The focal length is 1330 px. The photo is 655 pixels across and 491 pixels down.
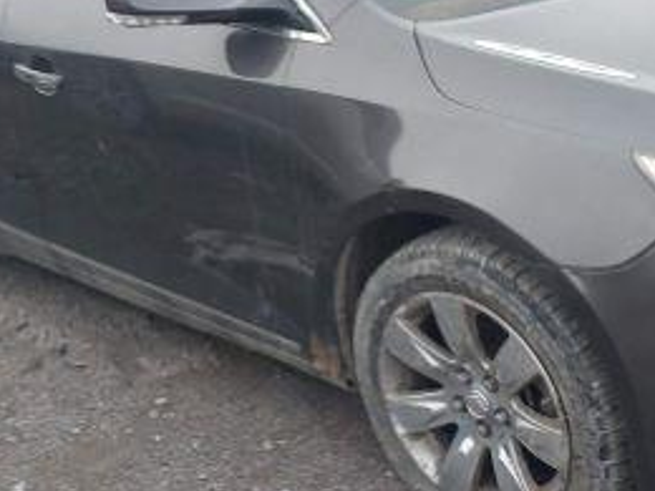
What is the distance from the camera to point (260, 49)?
313 centimetres

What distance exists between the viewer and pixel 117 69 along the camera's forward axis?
3487 millimetres

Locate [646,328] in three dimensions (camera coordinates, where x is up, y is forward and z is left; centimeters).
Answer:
(-16, 244, -59)

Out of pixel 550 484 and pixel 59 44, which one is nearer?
pixel 550 484

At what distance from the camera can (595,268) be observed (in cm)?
247

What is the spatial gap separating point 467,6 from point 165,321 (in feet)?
5.87

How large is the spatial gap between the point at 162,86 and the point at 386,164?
77 centimetres

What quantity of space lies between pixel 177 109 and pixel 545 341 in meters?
1.19

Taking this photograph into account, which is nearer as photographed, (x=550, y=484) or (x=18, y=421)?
(x=550, y=484)

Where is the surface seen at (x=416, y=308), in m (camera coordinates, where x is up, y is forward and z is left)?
(-0.14, 2.93, -0.20)

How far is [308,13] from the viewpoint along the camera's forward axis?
3050mm

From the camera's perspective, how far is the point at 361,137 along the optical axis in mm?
2903

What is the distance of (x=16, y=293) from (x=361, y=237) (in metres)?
2.13

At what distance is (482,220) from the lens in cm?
266

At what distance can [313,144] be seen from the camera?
9.89 ft

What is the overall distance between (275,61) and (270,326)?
691 mm

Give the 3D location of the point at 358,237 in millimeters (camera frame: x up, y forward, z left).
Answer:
(17, 3014, -72)

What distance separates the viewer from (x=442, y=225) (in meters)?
2.87

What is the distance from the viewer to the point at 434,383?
3.03 meters

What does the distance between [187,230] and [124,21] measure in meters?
0.54
